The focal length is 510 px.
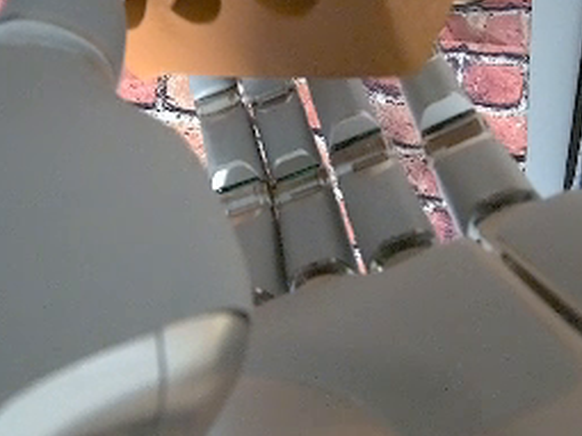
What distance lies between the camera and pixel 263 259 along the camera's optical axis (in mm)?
120

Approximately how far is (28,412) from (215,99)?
104mm

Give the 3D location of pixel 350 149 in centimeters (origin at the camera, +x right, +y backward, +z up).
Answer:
(1.4, -12.8, 1.6)

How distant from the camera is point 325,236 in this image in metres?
0.119

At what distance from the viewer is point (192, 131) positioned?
1.991ft

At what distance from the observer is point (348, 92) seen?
0.133 metres

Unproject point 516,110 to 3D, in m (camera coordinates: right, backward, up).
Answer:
(0.336, -0.782, 0.152)

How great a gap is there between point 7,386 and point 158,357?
1.2 cm

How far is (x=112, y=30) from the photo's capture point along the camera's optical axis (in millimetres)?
77

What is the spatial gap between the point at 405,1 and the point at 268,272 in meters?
0.061

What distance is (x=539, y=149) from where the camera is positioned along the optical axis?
186.9cm

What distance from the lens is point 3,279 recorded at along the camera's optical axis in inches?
1.71

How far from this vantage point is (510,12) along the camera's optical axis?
2.466 ft

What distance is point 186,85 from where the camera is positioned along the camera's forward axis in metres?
0.599

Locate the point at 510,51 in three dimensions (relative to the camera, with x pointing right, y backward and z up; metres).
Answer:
(0.323, -0.763, 0.231)
